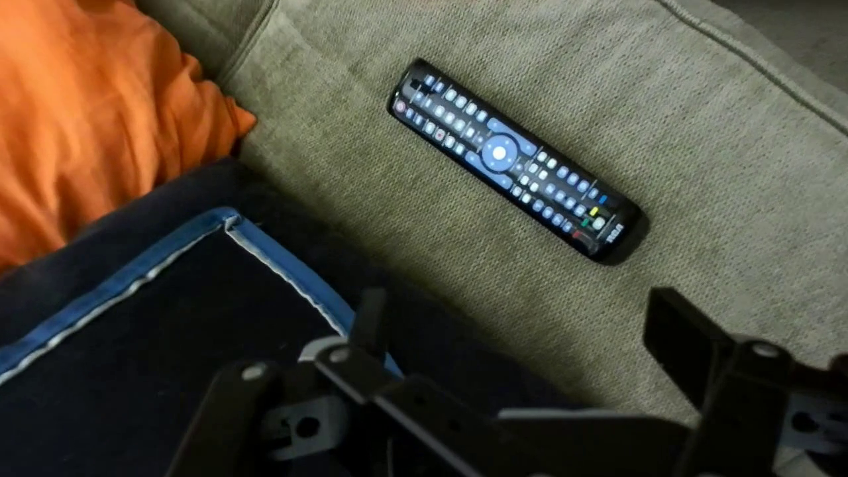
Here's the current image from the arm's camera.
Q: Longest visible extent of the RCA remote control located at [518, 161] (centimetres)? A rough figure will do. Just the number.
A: 19
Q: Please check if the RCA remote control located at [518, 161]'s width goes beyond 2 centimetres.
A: yep
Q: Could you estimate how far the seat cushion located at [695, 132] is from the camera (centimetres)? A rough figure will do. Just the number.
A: 32
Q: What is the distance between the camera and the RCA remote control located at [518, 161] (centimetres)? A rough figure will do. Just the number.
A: 33
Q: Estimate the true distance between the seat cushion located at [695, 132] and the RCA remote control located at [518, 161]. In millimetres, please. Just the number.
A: 117
